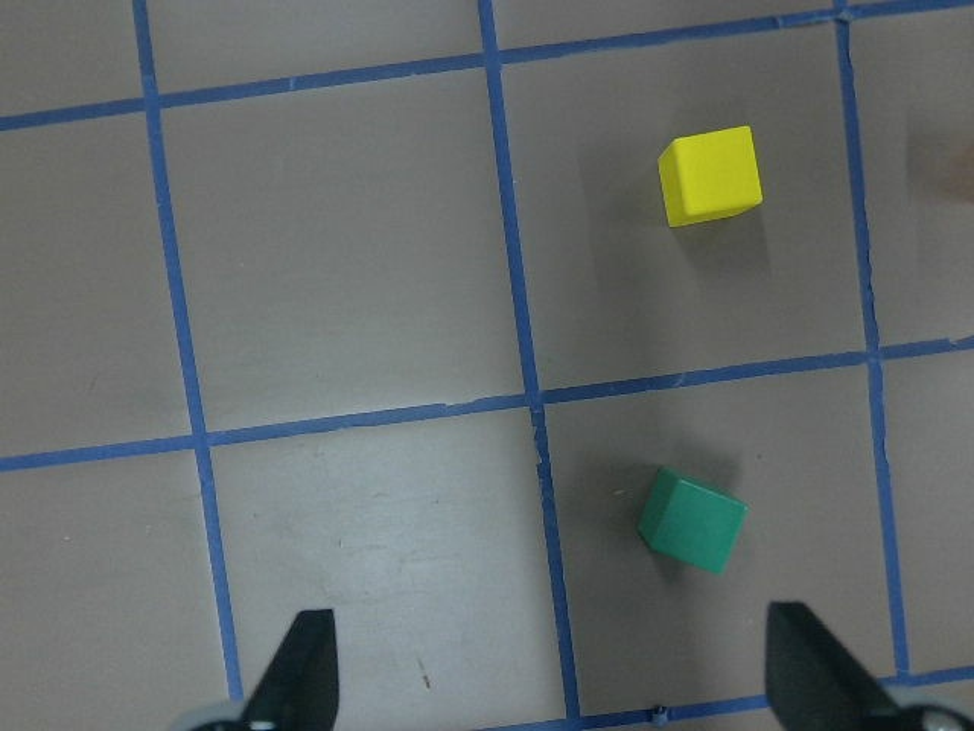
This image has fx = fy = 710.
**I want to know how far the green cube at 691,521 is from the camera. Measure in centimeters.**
45.4

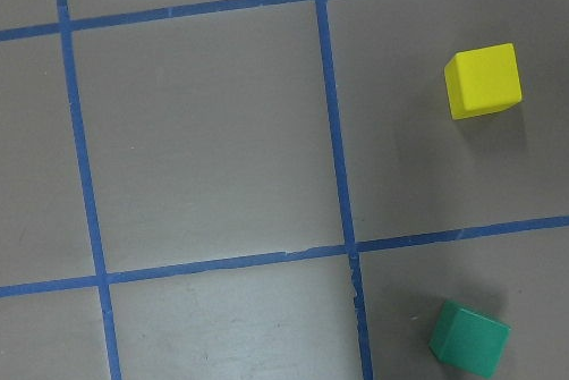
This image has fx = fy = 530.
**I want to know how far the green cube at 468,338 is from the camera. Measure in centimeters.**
45.2

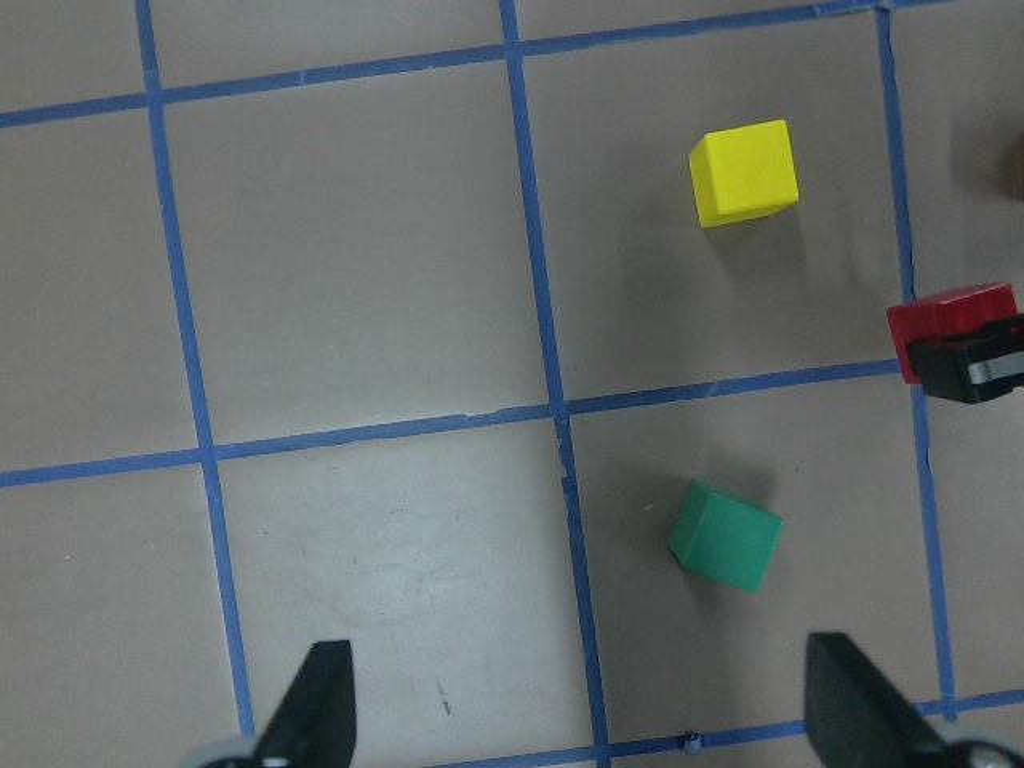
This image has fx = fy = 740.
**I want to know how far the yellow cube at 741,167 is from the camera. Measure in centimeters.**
44.5

